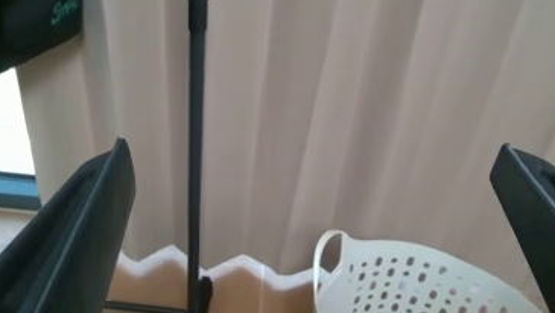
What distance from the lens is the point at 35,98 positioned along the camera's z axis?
1031mm

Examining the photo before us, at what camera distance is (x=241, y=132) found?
1123 millimetres

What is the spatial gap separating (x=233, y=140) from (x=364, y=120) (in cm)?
29.4

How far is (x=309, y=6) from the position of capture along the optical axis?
957mm

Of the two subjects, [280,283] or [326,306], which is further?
[280,283]

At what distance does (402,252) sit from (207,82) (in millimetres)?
539

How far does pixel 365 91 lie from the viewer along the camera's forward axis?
106.0 centimetres

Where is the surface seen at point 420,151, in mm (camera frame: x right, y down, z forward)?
(324, -11, 1115)

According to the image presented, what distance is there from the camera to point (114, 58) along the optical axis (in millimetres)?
993

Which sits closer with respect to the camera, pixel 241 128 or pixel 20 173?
pixel 241 128

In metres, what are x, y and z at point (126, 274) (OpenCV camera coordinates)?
(-0.397, 0.313, 1.288)

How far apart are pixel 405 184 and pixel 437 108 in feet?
0.664

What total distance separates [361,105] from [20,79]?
704 millimetres

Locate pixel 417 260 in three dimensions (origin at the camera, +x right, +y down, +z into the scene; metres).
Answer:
(0.300, 0.223, 1.041)

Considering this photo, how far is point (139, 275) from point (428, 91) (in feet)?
2.802

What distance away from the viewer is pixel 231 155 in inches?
45.02

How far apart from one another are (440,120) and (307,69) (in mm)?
314

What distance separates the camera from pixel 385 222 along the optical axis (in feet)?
3.999

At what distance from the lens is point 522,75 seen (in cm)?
101.5

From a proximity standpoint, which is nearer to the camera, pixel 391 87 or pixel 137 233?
pixel 391 87

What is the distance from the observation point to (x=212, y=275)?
1.313m
